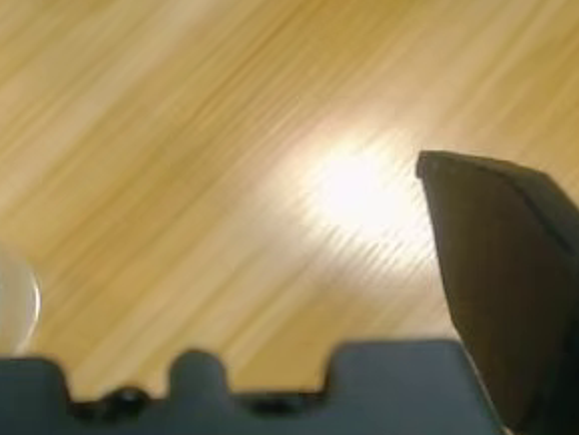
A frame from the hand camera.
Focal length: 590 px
What depth would a depth sensor at the camera report for pixel (141, 267), in centimetres? A rough figure will do.
Answer:
27
From the camera's viewpoint, is pixel (175, 269) closer in than pixel (467, 251)?
Answer:
No
Where along the depth axis is pixel (265, 77), counting from the camera, in centimetres? A rough figure will do.
Answer:
29
Depth reading at pixel (173, 53), in centimetres? A rough figure will do.
Answer:
29
Please compute the straight-line distance between pixel (323, 13) and pixel (173, 53). In centimetres, please. A rough figure will do.
Answer:
8
Give me the direct distance from pixel (141, 267) to pixel (375, 199). In centimetres, please. A rough figure will do.
Answer:
12
